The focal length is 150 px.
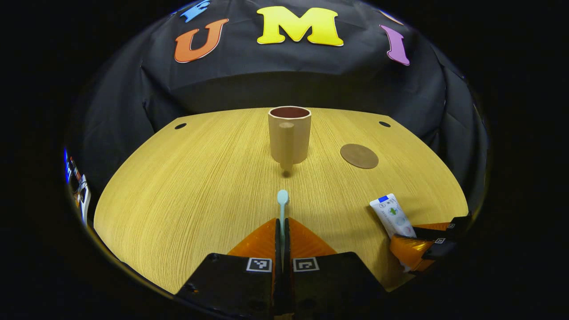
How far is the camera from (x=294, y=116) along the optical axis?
0.258 meters

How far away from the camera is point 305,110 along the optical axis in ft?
0.783

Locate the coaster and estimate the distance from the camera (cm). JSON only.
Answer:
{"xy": [359, 156], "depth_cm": 27.6}

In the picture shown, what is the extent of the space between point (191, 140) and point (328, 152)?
0.362m

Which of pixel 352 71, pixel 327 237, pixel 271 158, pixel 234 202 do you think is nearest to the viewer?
pixel 327 237

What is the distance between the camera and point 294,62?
1.305 ft

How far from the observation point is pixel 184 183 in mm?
218

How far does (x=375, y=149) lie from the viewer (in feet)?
0.986

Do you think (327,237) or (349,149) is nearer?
(327,237)

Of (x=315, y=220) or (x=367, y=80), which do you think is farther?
(x=367, y=80)

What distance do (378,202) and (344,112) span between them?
1.530 ft

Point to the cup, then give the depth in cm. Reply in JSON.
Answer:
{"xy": [289, 134], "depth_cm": 18.3}

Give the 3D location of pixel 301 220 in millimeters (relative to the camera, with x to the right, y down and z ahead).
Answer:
(24, 86, 173)

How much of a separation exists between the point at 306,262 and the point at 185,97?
2.404 ft

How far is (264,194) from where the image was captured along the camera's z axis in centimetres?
20.9

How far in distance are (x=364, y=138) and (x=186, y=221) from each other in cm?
44.4

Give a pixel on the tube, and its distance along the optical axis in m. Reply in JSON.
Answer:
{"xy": [392, 215], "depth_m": 0.143}

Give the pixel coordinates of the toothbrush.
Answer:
[282,209]

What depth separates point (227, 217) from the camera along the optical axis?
0.174 meters

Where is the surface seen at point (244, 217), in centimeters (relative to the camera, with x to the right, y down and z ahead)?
(-5.3, 8.4, 17.7)

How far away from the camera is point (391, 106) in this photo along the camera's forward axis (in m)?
0.495
